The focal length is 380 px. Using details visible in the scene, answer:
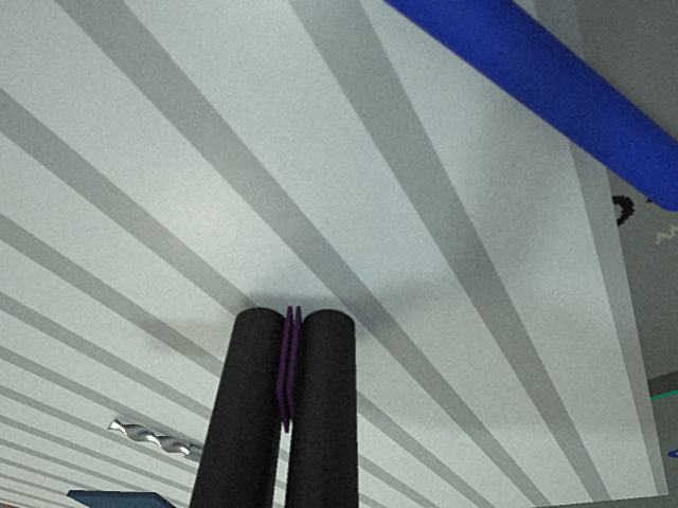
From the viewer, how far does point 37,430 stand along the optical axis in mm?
167

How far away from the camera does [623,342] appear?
0.10 meters

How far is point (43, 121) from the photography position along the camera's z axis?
0.220 ft

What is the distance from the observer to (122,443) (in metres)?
0.17

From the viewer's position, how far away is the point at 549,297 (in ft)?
0.30

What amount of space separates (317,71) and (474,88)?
25mm

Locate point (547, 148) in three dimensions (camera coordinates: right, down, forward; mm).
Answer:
(36, -18, 66)

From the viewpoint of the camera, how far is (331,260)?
0.09 meters

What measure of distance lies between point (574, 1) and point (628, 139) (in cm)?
2.0

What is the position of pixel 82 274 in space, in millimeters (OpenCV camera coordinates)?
(-63, 5, 95)

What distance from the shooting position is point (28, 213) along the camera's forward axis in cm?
8.2

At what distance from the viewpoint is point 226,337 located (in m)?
0.11
